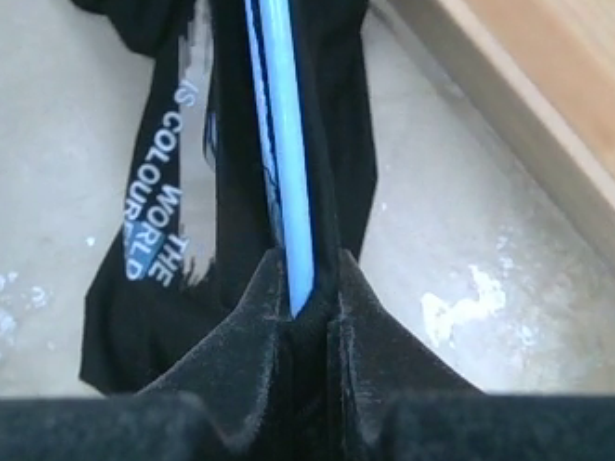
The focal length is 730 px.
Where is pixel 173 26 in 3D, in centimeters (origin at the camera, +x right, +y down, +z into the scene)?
(-8.4, -12.8, 45.3)

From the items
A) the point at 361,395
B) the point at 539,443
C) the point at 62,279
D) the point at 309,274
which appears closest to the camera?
the point at 539,443

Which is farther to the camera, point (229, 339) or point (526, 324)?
point (526, 324)

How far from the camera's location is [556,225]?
1.629 feet

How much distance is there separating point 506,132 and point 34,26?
0.328 metres

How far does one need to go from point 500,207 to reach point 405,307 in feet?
0.315

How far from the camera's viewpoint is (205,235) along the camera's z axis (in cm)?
43.1

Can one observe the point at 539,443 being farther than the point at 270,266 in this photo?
No

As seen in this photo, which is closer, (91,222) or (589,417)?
(589,417)

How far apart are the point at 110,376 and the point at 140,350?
0.081 feet

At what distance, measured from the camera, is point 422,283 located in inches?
18.88

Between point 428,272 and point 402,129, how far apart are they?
9.9 cm

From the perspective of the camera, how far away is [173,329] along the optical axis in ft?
1.364

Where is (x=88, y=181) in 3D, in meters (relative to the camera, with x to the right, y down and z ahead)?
(-0.141, -0.032, 0.469)

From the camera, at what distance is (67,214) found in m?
0.464

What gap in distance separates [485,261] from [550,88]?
134 millimetres

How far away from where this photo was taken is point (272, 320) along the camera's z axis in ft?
0.339

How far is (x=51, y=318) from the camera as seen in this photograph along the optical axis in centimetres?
45.2

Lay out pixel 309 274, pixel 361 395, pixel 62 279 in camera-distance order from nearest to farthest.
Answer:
pixel 361 395 < pixel 309 274 < pixel 62 279

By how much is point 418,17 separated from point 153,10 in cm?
17.9

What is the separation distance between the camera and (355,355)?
9.0cm

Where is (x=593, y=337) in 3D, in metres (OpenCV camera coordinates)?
(0.189, 0.070, 0.484)

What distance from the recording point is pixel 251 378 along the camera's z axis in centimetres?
8.3
